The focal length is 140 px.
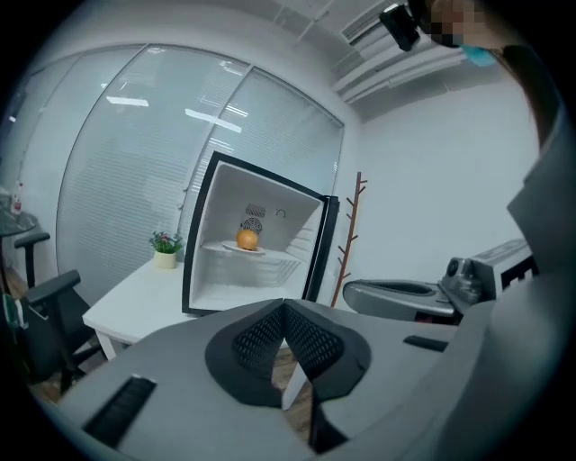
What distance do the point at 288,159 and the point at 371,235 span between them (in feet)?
2.92

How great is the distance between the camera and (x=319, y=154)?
106.3 centimetres

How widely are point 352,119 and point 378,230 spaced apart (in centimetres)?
129.6

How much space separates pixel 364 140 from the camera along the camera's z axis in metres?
1.23

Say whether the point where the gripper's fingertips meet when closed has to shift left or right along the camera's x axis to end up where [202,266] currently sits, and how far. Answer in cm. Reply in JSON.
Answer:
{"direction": "left", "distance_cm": 29.2}

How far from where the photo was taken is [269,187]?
0.43m

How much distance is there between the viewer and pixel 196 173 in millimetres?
673

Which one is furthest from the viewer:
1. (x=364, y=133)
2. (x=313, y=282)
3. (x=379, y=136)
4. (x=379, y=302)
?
(x=364, y=133)

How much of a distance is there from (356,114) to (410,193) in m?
1.22

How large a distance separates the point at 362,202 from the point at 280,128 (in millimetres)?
940

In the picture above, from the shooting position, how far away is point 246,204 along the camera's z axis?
545mm

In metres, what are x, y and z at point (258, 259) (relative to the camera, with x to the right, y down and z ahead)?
(-0.132, 0.131, 0.591)

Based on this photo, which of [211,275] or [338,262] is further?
[338,262]

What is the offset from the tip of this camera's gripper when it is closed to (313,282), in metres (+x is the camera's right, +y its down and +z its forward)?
(0.083, 0.133, 0.357)

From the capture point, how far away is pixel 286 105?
886 millimetres

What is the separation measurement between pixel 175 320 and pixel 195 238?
0.799ft

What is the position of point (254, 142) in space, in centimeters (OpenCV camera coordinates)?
(-23.1, -59.6, 81.1)

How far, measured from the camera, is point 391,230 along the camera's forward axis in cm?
88.8

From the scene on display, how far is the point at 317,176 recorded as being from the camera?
1.07m

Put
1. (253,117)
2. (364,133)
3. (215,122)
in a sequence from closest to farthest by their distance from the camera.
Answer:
1. (215,122)
2. (253,117)
3. (364,133)

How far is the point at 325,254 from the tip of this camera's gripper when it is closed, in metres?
0.38

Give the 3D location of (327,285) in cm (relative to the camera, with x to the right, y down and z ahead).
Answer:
(32.6, 46.6, 107.2)

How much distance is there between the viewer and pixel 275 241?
622mm

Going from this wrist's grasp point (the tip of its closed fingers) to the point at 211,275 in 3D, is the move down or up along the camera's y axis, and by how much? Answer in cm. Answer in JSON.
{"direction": "down", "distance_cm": 12.7}

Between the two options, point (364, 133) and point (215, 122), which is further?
point (364, 133)

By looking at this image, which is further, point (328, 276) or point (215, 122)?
point (328, 276)

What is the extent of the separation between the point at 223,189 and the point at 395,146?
145.0 centimetres
